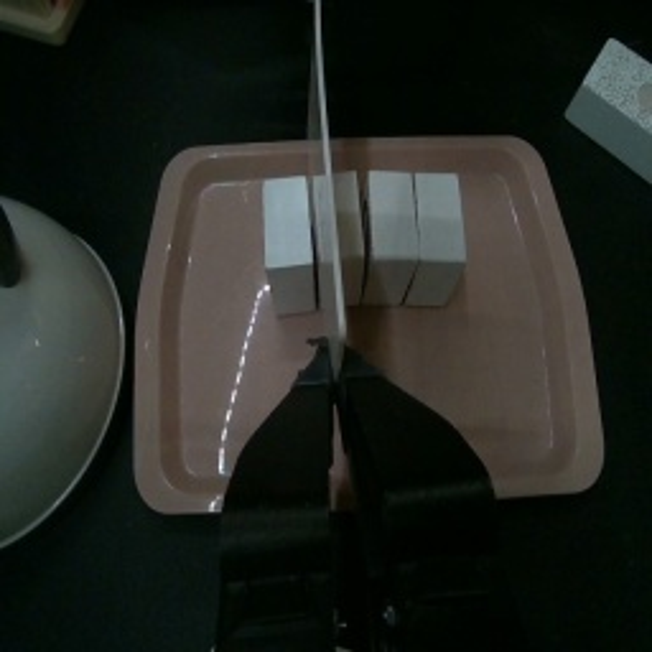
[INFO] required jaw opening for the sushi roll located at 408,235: 0.8 in
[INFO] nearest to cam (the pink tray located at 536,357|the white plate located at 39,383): the white plate
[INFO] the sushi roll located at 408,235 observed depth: 6.7 in
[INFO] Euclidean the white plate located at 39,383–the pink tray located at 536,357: 8.7 in
